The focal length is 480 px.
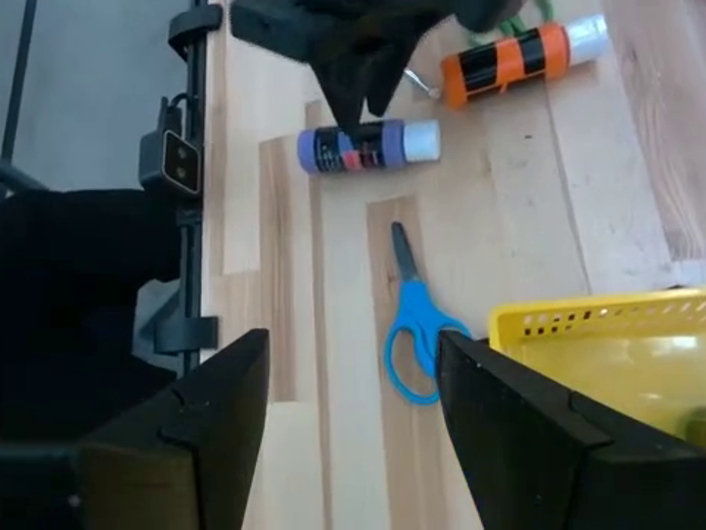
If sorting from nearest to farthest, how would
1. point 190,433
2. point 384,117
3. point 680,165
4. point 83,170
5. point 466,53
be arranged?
point 190,433 < point 680,165 < point 466,53 < point 384,117 < point 83,170

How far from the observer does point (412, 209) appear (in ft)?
1.137

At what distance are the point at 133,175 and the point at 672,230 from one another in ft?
5.060

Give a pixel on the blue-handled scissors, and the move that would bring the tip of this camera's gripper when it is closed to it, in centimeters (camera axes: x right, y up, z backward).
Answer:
(412, 327), offset (3.7, -2.1, -20.5)

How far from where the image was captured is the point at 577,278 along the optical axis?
304 mm

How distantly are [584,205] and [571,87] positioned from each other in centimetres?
8.5

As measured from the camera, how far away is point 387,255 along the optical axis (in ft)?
1.124

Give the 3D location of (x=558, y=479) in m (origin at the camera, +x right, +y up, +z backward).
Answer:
(0.027, -0.028, -0.066)

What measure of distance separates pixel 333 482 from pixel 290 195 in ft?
0.696

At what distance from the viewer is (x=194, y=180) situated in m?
0.389

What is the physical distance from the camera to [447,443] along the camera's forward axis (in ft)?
0.984

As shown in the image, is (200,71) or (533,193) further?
(200,71)

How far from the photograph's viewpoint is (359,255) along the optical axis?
34.9cm

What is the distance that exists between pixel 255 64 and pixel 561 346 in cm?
33.8

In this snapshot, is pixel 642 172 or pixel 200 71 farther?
pixel 200 71

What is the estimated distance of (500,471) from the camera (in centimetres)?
8.0

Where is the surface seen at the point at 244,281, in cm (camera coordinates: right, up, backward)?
(-8.6, -1.3, -37.0)

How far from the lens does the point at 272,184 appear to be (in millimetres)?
386
